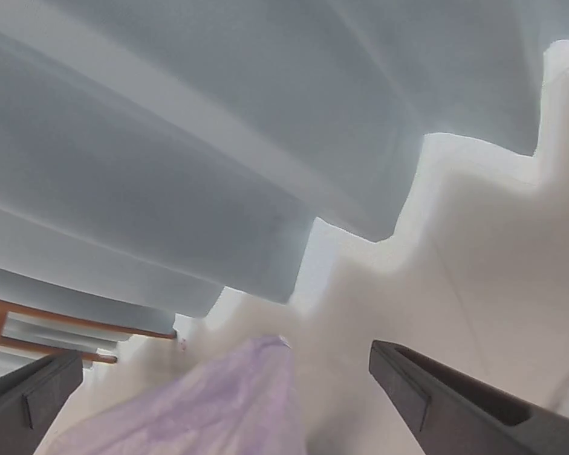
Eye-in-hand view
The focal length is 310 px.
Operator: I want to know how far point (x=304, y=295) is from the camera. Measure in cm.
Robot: 50.6
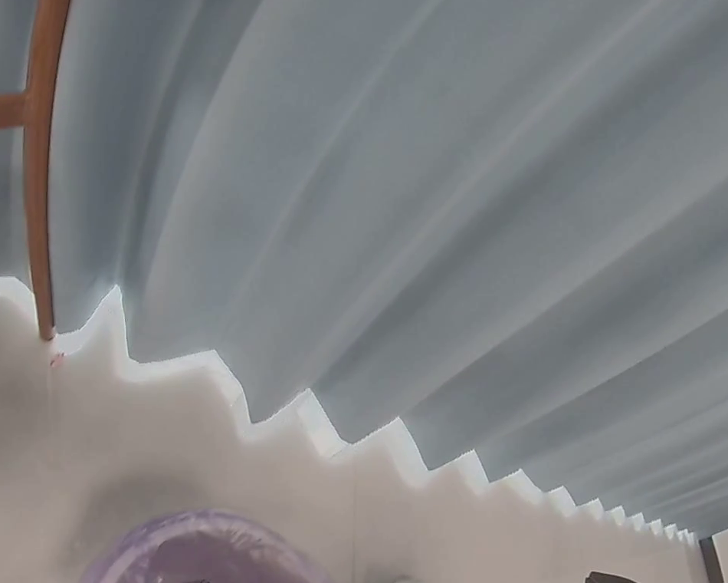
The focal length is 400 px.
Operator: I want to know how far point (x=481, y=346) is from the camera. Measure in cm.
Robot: 49.6
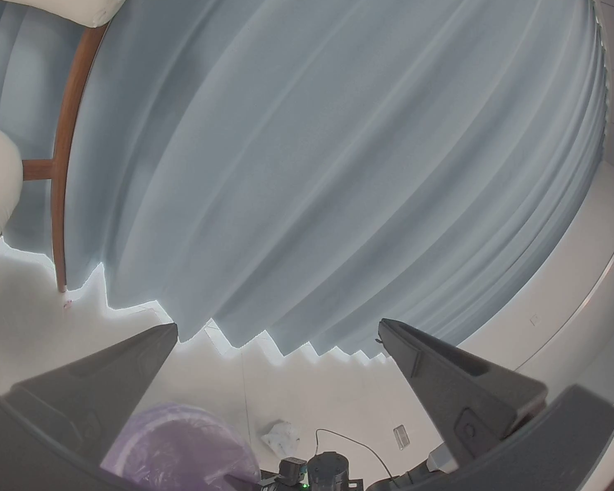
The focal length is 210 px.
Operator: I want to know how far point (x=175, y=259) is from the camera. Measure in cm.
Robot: 47.0
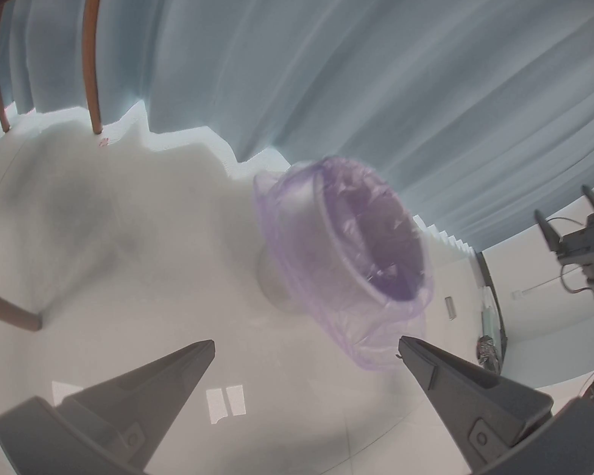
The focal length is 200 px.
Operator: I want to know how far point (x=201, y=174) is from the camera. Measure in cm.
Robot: 42.2
